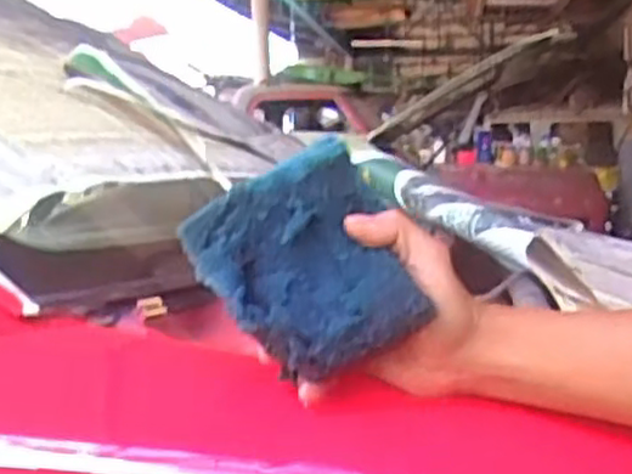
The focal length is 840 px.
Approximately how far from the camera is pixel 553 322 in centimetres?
43.1

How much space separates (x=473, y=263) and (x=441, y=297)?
1.696 feet

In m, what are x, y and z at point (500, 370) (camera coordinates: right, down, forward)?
(0.095, 0.069, 0.431)

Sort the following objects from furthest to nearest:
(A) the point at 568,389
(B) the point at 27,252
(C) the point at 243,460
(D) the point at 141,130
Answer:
(D) the point at 141,130, (B) the point at 27,252, (C) the point at 243,460, (A) the point at 568,389

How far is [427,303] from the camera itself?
0.410m

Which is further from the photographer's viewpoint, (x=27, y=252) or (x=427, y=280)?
(x=27, y=252)

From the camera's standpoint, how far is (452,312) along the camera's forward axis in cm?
42.4

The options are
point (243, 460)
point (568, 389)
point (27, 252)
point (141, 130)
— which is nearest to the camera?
point (568, 389)

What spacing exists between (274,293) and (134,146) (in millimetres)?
375

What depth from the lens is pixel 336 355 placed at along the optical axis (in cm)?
42.4

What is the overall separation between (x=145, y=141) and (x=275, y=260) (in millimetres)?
390

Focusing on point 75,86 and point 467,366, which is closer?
point 467,366

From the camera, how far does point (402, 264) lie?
43.0cm

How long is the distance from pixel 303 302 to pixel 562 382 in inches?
5.40

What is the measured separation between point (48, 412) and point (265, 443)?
0.427ft

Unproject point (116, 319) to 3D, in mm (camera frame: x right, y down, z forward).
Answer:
(-132, 54, 558)

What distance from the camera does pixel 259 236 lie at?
0.438 metres

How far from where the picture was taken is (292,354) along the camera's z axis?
42.2cm

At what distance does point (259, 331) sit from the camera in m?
0.427

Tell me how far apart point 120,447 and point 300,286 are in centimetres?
15.8

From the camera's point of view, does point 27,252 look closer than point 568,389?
No

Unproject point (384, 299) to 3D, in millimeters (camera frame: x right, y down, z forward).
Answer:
(34, 31, 418)

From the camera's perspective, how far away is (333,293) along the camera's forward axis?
1.415 ft
